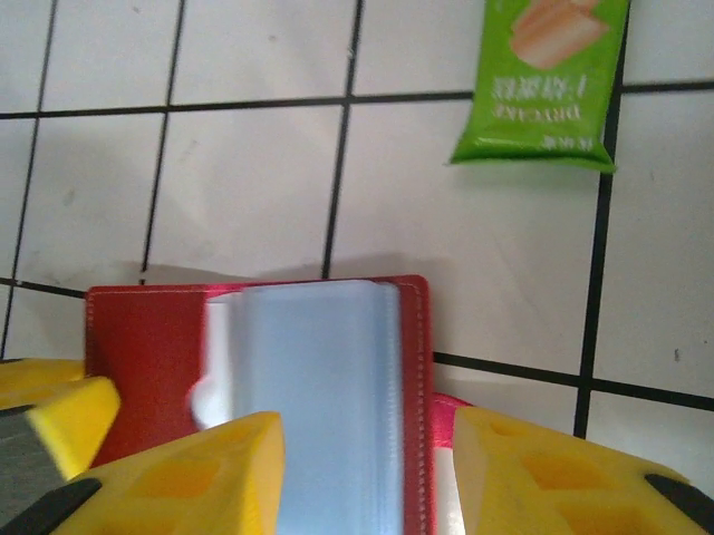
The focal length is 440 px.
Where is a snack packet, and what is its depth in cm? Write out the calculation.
Location: (549, 50)
Edge pixels: (477, 75), (612, 87)
Apparent size = √((612 − 477)² + (87 − 75)²) = 136 px
Physical size ≈ 4.2 cm
Depth = focal length × physical size / apparent size = 440 × 4.2 / 136 = 13.6 cm
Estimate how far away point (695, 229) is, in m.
0.137
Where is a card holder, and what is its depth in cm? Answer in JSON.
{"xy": [318, 356], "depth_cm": 16.7}
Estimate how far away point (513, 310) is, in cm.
15.5
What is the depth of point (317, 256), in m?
0.184
